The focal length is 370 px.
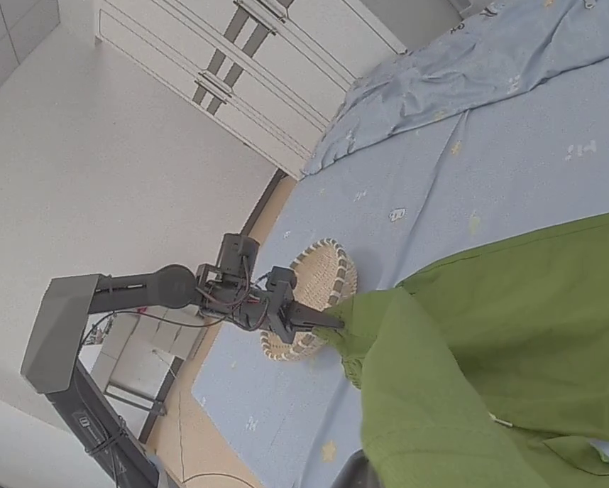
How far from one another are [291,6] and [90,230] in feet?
9.315

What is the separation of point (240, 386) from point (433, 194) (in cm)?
69.8

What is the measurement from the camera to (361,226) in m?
0.874

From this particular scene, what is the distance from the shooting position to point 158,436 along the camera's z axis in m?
3.189

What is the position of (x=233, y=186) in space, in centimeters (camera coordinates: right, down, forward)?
(-74.6, -59.6, 389.5)

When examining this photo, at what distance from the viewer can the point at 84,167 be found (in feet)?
10.884

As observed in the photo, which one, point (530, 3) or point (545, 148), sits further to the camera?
point (530, 3)

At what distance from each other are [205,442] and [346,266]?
7.538ft

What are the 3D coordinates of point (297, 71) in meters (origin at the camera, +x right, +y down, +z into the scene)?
(-0.060, -0.857, 1.772)

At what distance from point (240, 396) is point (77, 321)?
1.943 ft

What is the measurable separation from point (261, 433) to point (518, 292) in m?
0.612

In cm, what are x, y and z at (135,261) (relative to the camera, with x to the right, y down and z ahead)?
(-162.2, 15.0, 346.4)

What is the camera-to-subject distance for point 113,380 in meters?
3.255

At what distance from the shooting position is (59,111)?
323.4cm

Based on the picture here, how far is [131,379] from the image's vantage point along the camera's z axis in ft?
10.948

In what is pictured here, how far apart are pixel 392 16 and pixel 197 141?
2.850 m

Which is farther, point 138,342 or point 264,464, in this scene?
point 138,342

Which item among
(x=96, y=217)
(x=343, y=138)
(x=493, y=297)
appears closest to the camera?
(x=493, y=297)

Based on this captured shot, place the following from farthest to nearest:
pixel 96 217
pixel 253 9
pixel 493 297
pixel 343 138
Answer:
1. pixel 96 217
2. pixel 253 9
3. pixel 343 138
4. pixel 493 297

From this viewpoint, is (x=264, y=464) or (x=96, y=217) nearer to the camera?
(x=264, y=464)

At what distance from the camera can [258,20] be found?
5.162ft

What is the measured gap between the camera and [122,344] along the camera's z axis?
3.145 metres

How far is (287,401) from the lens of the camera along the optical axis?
2.384ft
